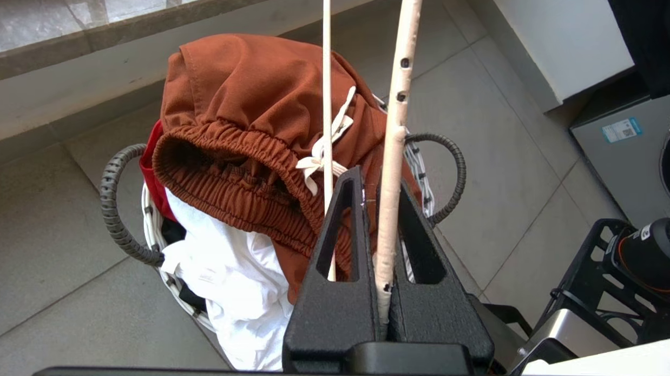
Distance of the grey cabinet at pixel [630, 150] from the lens? No need to be exact. Don't use digits.
=> forty-eight inches
Tell me the distance between the camera and the garment at pixel [247, 91]. No need to be exact. Don't use digits.
=> twelve inches
Determine whether point [110, 197] or point [106, 272] is closer to the camera.
=> point [110, 197]
What's the distance from my viewpoint to point [347, 20]? No need to be exact. Don't use digits.
=> thirty-nine inches
How much further away from here is point [663, 151] than point [263, 362]? No need to be exact. Don't use digits.
=> thirty-one inches
Is point [561, 241] or is point [519, 304] the farther one from the camera?
=> point [561, 241]
